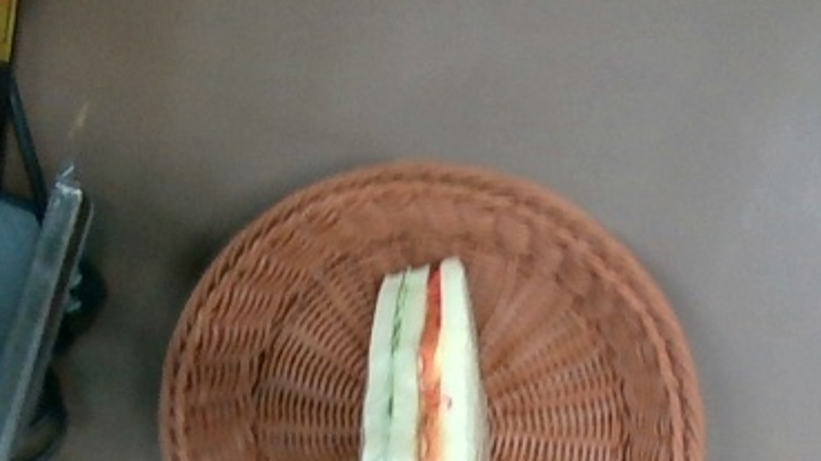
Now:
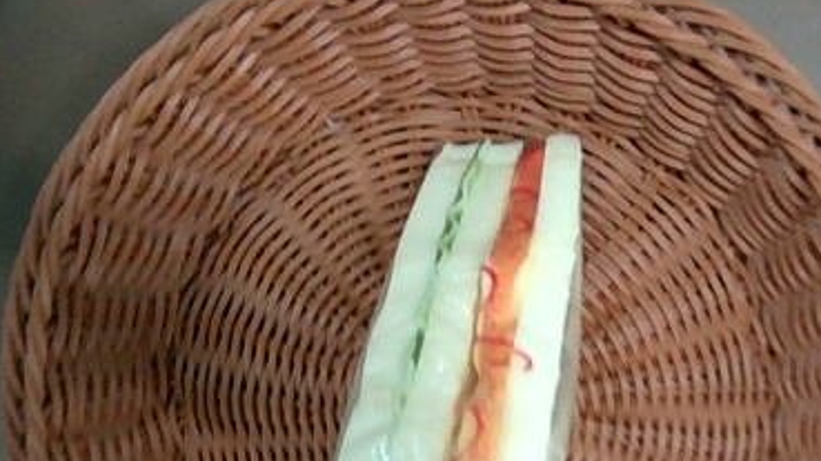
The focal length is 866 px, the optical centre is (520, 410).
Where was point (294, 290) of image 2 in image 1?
[318, 377]
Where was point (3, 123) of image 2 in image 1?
[122, 314]
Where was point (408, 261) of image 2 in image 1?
[376, 357]
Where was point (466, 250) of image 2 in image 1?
[407, 344]
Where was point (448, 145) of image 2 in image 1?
[387, 276]
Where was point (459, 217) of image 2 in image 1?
[400, 324]
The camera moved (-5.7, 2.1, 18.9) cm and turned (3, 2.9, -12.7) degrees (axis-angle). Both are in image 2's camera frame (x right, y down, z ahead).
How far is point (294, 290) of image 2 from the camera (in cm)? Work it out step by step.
Same point in image 1: (318, 377)
Lens distortion: small
Without the rotation = (318, 377) rotated by (-3, -2.9, 12.7) degrees = (279, 373)
Parallax in y = 373 - 290 = 83 px
Pixels from centre = 373 - 410 = -37 px
Depth = (focal length × move down - pixels from centre × move ahead) / parallax = (866 × 2.1 - (-37) × 18.9) / 83 = (1818.6 - (-699.3)) / 83 = 2517.9 / 83 = 30.3 cm
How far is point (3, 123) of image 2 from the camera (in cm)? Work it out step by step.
Same point in image 1: (122, 314)
Lens distortion: small
Without the rotation = (122, 314) rotated by (-3, -2.9, 12.7) degrees = (98, 266)
Parallax in y = 266 - 123 = 143 px
Pixels from centre = 266 - 410 = -144 px
Depth = (focal length × move down - pixels from centre × move ahead) / parallax = (866 × 2.1 - (-144) × 18.9) / 143 = (1818.6 - (-2721.6)) / 143 = 4540.2 / 143 = 31.7 cm
